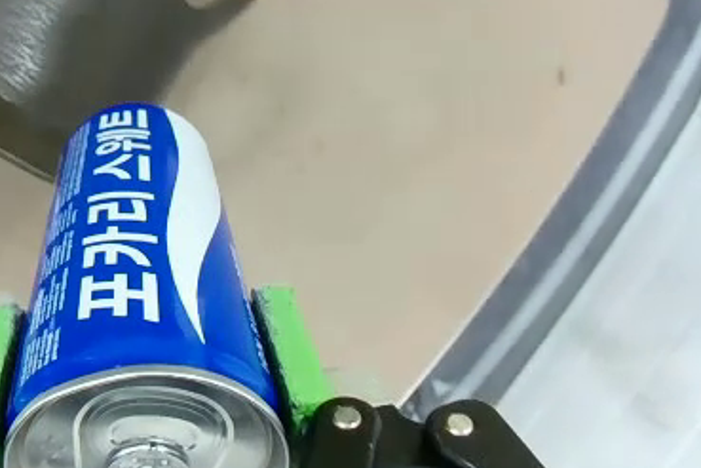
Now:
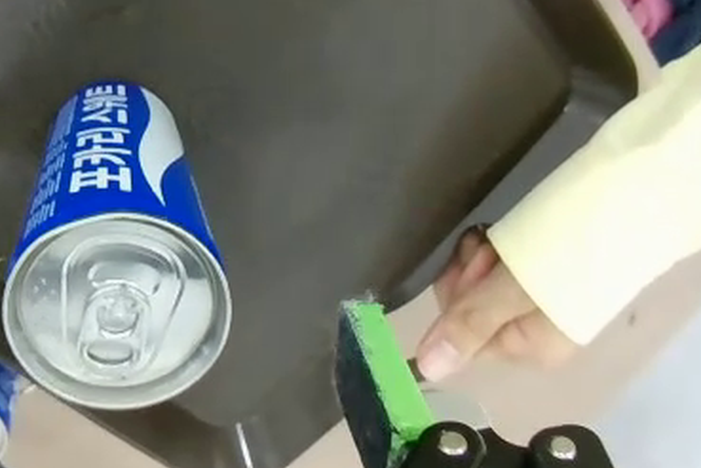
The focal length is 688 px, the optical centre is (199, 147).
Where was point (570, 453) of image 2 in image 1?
on the gripper
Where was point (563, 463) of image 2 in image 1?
on the gripper
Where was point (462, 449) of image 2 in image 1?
on the gripper
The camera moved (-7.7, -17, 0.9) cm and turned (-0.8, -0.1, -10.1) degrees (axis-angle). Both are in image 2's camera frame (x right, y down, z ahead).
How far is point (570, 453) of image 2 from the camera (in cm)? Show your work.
Match in image 1: it moves with the camera, so can't triangulate
Depth by eye ~ 8.9 cm
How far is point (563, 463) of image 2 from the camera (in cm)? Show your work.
Match in image 1: it moves with the camera, so can't triangulate
Depth by eye ~ 8.7 cm
